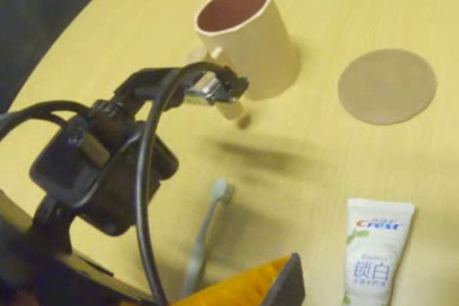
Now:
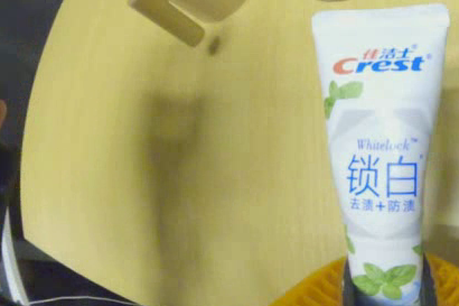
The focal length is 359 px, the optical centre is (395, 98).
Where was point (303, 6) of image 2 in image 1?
[338, 119]
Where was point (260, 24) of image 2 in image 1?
[293, 118]
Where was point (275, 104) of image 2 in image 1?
[293, 199]
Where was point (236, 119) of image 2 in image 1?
[251, 200]
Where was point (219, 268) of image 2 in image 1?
out of view
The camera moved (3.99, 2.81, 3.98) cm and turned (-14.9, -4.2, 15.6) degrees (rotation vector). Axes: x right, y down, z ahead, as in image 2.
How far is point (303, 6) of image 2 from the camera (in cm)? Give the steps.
Match in image 1: (338, 119)
Lens distortion: too large to triangulate
Estimated depth ≈ 25.7 cm
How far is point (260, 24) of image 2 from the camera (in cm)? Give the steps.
Match in image 1: (293, 118)
Lens distortion: too large to triangulate
Estimated depth ≈ 26.4 cm
